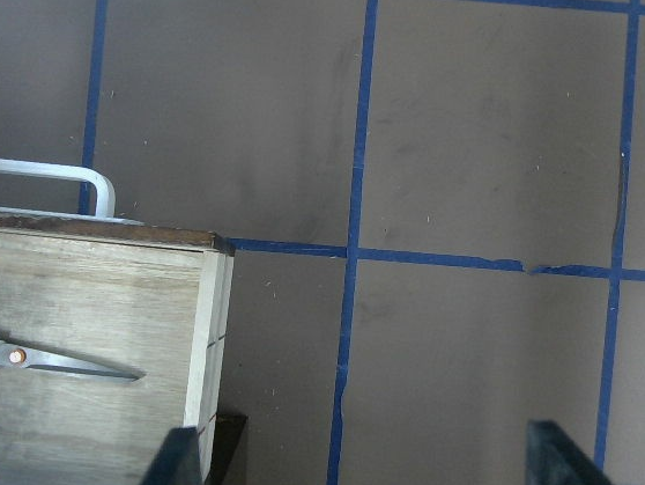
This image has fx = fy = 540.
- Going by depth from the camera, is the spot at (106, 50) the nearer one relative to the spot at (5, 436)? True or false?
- false
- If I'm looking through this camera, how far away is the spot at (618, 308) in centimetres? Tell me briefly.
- It's 48.4 cm away.
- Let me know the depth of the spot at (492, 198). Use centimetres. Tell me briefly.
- It's 48.2 cm away.
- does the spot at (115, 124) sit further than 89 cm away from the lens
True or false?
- false
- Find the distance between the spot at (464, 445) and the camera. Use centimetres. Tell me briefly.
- I'd estimate 48.5 cm.
